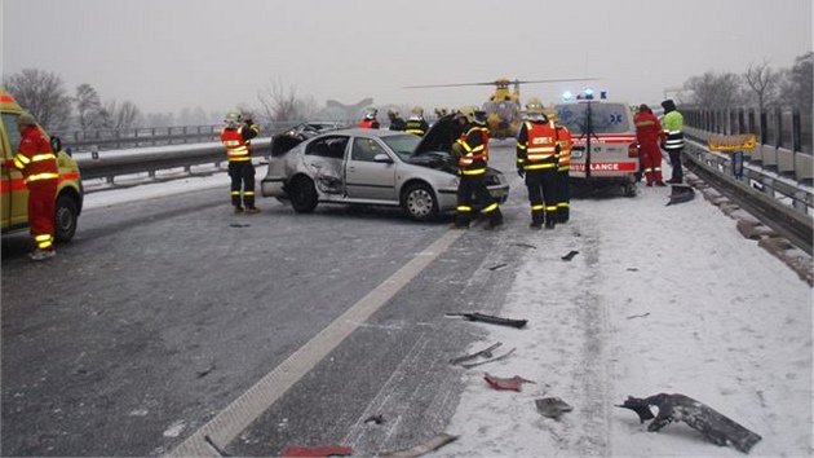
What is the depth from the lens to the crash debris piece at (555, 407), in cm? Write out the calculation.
Edges: (535, 407), (572, 407)
Actual span parallel to the image plane: about 21.8 cm
Span in the image = 572 - 535 = 37 px
Focal length: about 750 px
Distance = focal length * actual span / span in the image = 750 * 21.8 / 37 = 441.9 cm
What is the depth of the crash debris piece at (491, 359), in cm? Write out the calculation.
Edges: (461, 367), (516, 350)
Actual span parallel to the image plane: about 40.2 cm
Span in the image = sqrt((516 - 461)^2 + (367 - 350)^2) = 58 px
Distance = focal length * actual span / span in the image = 750 * 40.2 / 58 = 519.8 cm
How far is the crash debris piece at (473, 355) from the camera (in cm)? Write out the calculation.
Edges: (450, 363), (502, 344)
Actual span parallel to the image plane: about 40.0 cm
Span in the image = sqrt((502 - 450)^2 + (363 - 344)^2) = 55 px
Distance = focal length * actual span / span in the image = 750 * 40.0 / 55 = 545.5 cm
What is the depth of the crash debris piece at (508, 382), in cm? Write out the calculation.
Edges: (483, 379), (534, 383)
Actual span parallel to the image plane: about 32.5 cm
Span in the image = sqrt((534 - 483)^2 + (383 - 379)^2) = 51 px
Distance = focal length * actual span / span in the image = 750 * 32.5 / 51 = 477.9 cm
